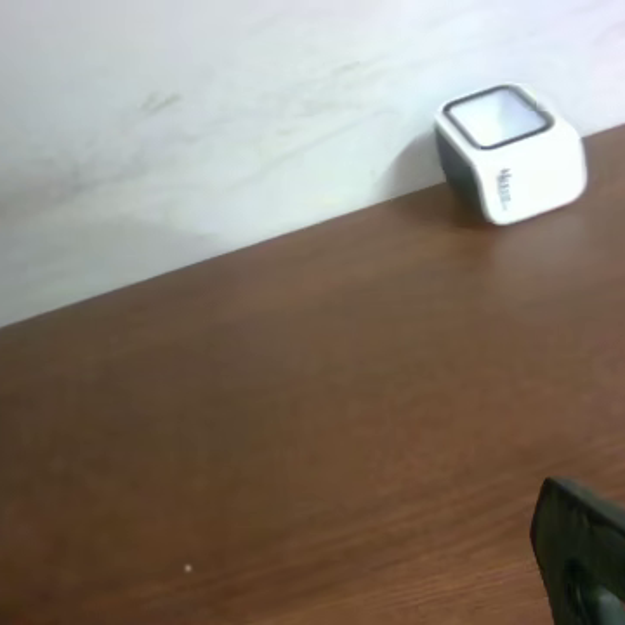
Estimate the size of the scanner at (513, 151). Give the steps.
True size ≈ 11.6 cm
Edges: (445, 174), (575, 131)
Apparent size = √((575 − 445)² + (174 − 131)²) = 137 px
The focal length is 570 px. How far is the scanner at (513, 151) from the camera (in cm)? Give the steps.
Distance = focal length × true size / apparent size = 570 × 11.6 / 137 = 48.3 cm
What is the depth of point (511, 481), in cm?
28.3
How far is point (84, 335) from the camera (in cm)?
57.1
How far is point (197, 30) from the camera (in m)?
0.527
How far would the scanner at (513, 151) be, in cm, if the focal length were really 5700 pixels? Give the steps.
Distance = focal length × true size / apparent size = 5700 × 11.6 / 137 = 482.6 cm
